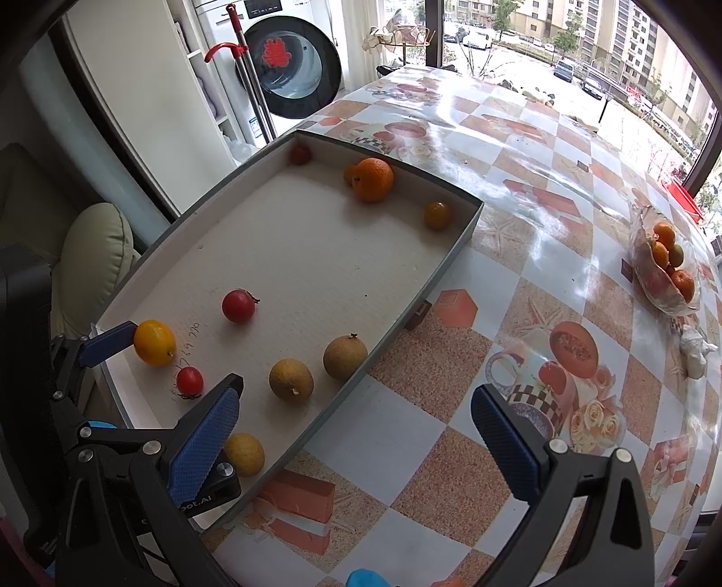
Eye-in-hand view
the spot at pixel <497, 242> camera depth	8.0 inches.
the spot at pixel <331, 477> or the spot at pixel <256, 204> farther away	The spot at pixel <256, 204>.
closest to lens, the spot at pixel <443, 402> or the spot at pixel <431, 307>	The spot at pixel <443, 402>.
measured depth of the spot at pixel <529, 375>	6.1 inches.
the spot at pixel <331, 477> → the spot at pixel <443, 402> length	3.2 inches.
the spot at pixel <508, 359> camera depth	6.4 inches.
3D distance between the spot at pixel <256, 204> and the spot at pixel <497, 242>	8.7 inches.
